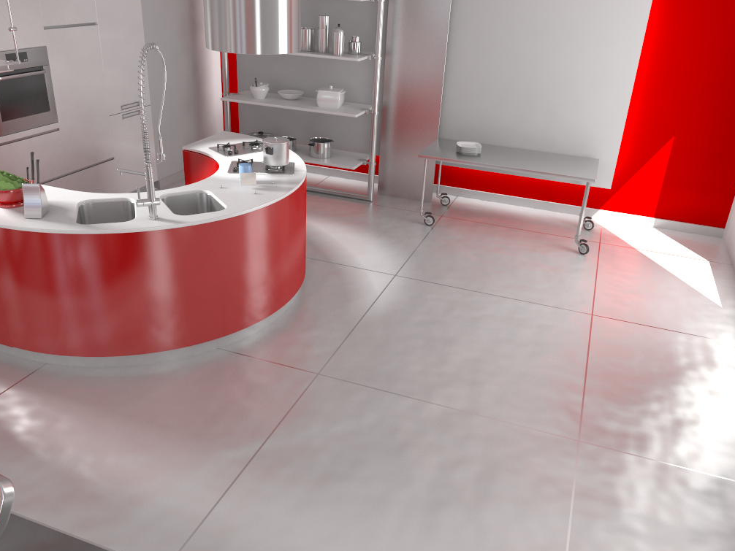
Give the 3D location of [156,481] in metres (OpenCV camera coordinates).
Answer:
(-0.98, 0.96, 3.01)

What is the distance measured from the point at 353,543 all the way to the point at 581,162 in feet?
14.2

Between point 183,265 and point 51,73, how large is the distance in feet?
8.60

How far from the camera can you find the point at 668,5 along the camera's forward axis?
223 inches

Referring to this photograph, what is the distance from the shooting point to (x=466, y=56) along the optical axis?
241 inches

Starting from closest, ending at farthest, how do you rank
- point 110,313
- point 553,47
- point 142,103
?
point 142,103
point 110,313
point 553,47

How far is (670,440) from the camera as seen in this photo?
3.46 meters

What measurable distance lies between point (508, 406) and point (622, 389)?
76 cm

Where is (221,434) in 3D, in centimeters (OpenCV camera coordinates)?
(-75, 82, 332)

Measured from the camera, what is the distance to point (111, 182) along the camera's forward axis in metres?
6.05

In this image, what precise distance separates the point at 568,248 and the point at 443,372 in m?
2.46

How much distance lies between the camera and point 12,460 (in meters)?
3.08

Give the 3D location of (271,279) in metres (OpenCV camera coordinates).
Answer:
(-0.62, 0.02, 4.17)

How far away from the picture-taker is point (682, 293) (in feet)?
16.7

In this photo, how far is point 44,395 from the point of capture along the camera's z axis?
3542mm

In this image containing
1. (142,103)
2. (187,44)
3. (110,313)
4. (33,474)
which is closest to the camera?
(33,474)

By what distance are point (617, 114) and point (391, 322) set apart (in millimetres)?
3099

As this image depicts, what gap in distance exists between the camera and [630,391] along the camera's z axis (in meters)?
3.85

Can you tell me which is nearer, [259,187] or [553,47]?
[259,187]

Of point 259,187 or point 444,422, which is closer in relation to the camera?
point 444,422

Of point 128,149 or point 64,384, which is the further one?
point 128,149

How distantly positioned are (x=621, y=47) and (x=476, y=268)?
2353 mm

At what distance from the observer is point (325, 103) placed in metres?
6.34
